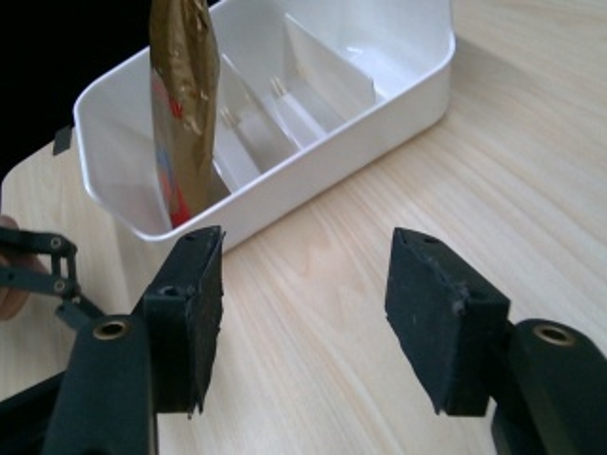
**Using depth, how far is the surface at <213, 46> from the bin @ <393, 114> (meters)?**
roughly 0.114 meters

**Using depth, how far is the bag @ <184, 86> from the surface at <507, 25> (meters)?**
roughly 0.256 meters

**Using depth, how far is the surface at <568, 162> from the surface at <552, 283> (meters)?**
roughly 0.078 meters

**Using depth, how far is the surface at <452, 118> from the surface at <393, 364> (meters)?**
roughly 0.173 meters

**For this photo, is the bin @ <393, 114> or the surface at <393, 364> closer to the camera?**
the surface at <393, 364>

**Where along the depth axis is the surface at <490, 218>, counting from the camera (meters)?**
roughly 0.241 meters

